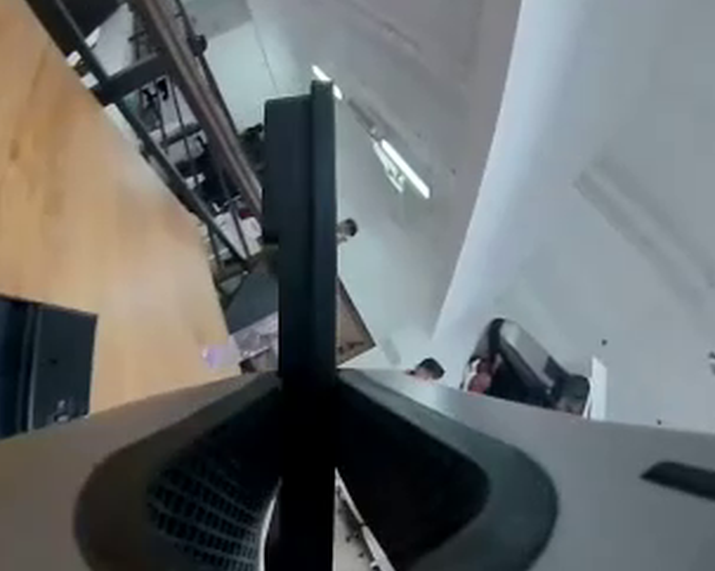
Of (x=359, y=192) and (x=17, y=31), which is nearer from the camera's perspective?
(x=17, y=31)

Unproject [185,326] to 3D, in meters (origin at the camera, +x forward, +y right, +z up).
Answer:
(0.691, -0.348, -0.095)

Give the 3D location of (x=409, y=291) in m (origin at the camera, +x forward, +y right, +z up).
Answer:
(5.006, 0.716, -0.091)

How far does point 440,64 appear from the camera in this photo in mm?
3209

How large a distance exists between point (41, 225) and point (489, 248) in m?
2.955

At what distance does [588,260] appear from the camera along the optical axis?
3.071m

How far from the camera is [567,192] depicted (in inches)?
110.47

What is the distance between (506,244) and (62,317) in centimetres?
323.5

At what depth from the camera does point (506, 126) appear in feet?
4.905

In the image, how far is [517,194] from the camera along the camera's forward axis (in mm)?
2270

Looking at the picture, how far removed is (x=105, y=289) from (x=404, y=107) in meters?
4.484

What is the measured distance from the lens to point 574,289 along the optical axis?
11.277 feet

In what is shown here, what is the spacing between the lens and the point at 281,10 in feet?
15.797

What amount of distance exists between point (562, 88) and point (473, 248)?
1.315 meters

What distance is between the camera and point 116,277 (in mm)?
488

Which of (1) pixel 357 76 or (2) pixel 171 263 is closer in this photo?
(2) pixel 171 263

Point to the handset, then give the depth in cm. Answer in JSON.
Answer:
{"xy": [29, 366], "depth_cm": 18.5}

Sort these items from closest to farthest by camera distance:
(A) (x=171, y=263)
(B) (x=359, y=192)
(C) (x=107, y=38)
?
(A) (x=171, y=263), (C) (x=107, y=38), (B) (x=359, y=192)
